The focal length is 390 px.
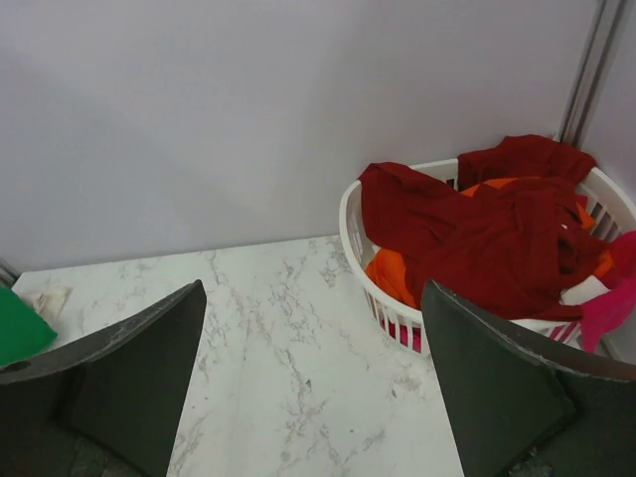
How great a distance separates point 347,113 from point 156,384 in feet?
1.897

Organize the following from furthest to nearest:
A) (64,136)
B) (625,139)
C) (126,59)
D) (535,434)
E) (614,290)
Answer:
(64,136)
(126,59)
(625,139)
(614,290)
(535,434)

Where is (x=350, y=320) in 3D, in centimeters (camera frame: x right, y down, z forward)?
(5.8, 13.8, 66.2)

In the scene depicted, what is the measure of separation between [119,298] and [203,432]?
36.4cm

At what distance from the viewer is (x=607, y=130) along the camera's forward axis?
556 mm

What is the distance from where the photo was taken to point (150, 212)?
2.555ft

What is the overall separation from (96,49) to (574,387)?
0.683 m

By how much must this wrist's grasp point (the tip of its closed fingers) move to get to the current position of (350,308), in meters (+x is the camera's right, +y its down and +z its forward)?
(0.062, 0.100, 0.532)

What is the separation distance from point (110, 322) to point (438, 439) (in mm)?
621

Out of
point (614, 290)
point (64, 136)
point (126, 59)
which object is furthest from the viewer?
point (64, 136)

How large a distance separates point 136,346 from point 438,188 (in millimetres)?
617

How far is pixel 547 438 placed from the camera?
0.229 feet

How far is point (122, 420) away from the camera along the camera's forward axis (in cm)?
8.8

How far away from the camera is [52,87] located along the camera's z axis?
0.601m

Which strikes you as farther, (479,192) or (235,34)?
(479,192)

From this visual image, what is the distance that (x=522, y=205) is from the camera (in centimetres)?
50.5

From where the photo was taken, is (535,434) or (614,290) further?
(614,290)

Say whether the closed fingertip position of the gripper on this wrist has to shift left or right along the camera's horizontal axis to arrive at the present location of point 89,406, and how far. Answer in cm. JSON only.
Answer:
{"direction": "left", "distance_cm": 4.2}

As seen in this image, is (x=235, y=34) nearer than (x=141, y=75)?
Yes

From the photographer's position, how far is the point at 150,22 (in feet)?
1.744

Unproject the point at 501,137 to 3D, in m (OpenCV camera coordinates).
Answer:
(0.311, -0.171, 0.649)

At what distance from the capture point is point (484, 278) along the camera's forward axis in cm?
50.2

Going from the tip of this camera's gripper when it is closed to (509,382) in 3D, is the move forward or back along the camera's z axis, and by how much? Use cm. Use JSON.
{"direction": "back", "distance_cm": 6.6}

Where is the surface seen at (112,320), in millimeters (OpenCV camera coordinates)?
(-398, 159, 755)

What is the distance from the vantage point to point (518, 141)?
62.8cm

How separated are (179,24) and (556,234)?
1.849ft

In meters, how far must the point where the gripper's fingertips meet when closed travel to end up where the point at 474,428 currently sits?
0.071
